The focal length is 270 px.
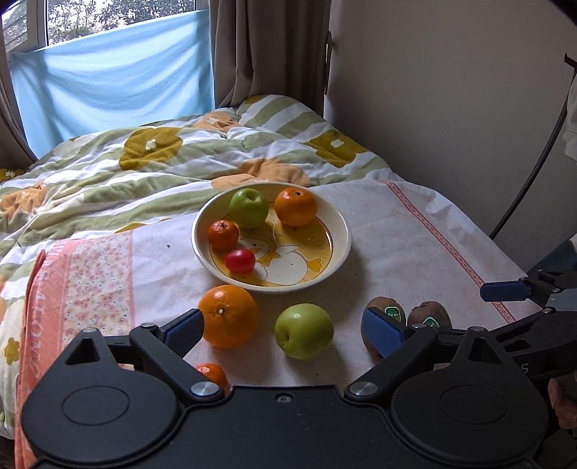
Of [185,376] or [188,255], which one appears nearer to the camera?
[185,376]

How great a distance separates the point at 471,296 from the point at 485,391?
33.8 cm

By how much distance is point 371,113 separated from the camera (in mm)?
1077

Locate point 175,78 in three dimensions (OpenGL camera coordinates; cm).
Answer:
(-58.8, 92.7, -114.4)

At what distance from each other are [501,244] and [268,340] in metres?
0.846

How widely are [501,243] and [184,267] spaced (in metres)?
0.910

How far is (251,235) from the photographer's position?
1.169 ft

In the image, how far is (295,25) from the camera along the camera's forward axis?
1.003 metres

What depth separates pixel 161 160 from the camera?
79.7 cm

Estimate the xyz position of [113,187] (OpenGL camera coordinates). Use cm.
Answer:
(-53.1, 19.7, -69.8)

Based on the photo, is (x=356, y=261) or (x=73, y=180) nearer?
(x=356, y=261)

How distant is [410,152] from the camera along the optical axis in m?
0.954

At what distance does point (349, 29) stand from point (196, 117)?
34.82 inches

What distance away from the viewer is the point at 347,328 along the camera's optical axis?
276mm

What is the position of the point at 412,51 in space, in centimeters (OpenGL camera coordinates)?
(49.0, 76.4, -73.1)

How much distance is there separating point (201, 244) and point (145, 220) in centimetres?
42.7

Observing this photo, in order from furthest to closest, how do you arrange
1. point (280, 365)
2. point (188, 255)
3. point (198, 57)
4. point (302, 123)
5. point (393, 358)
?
point (198, 57) > point (302, 123) > point (188, 255) > point (280, 365) > point (393, 358)

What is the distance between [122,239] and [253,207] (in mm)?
203

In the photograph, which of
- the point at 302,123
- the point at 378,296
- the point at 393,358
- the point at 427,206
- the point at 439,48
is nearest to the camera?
the point at 393,358

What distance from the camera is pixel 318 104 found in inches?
53.32

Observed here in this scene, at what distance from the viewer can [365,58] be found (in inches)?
37.78

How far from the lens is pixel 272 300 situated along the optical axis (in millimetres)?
296

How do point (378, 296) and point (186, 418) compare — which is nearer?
point (186, 418)
